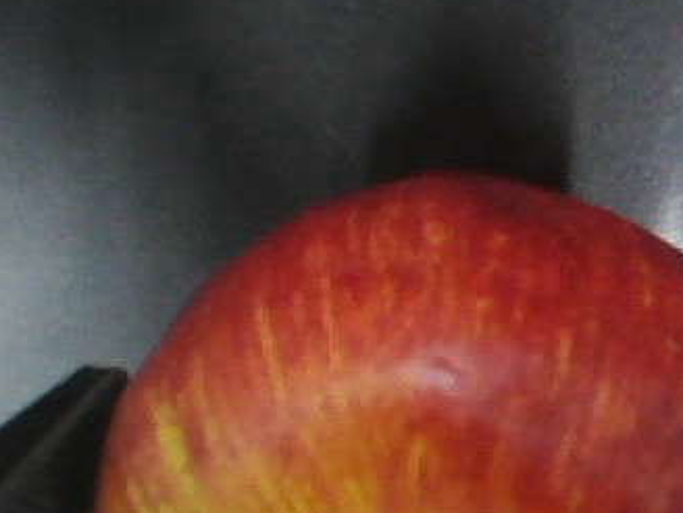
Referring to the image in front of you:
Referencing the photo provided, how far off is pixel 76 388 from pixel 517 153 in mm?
66

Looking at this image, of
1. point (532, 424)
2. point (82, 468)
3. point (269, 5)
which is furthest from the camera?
point (269, 5)

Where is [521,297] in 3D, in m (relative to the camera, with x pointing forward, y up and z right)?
(0.092, -0.004, 0.016)

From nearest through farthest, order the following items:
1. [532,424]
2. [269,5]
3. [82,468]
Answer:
[532,424] → [82,468] → [269,5]

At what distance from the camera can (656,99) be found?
13.8 cm

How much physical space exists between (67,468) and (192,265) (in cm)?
5.7

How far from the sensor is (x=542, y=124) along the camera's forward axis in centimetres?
14.2

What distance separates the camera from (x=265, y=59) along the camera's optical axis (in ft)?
0.475

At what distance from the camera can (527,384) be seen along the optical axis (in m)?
0.088

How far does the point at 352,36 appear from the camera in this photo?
0.142 metres

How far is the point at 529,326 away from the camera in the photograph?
9.0cm

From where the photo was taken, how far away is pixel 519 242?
9.6cm

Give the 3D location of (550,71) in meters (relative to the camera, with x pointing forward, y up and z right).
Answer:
(0.139, 0.025, 0.029)

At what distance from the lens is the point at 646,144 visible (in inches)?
5.56

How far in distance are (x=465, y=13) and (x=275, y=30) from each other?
0.086ft

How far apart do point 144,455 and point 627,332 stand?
45mm

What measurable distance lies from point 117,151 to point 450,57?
50 mm

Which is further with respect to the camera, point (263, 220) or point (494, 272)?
point (263, 220)

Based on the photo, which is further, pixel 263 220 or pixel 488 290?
pixel 263 220

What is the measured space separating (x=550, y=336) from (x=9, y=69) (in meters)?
0.095

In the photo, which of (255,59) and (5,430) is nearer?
(5,430)

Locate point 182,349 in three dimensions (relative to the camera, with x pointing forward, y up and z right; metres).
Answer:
(0.102, -0.009, -0.015)

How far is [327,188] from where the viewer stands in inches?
5.93
